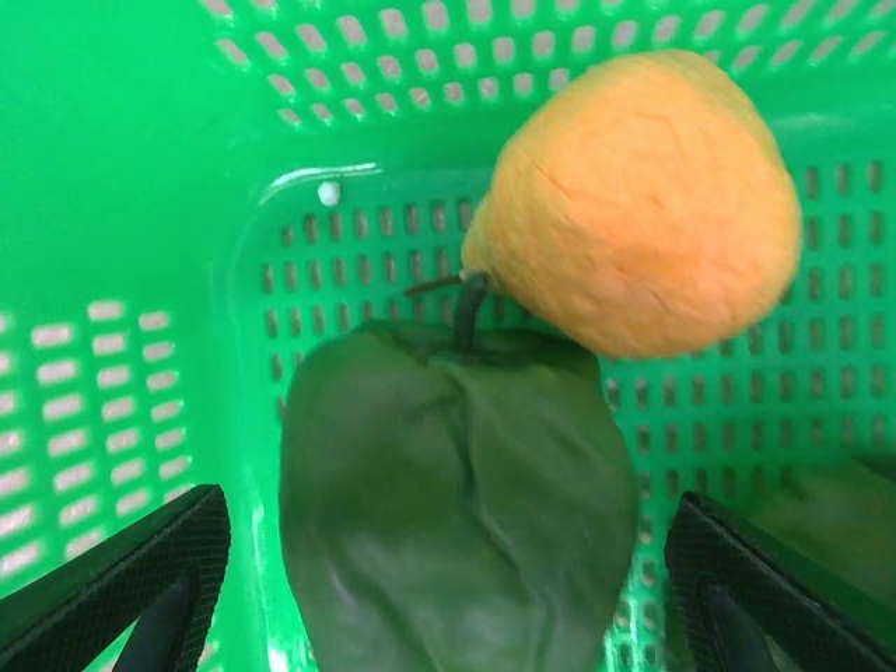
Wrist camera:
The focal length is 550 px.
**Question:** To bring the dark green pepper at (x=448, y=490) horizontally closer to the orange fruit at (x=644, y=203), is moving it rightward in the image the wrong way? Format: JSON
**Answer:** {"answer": "no"}

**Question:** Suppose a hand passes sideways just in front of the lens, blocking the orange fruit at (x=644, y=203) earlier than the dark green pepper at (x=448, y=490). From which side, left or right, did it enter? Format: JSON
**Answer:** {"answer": "right"}

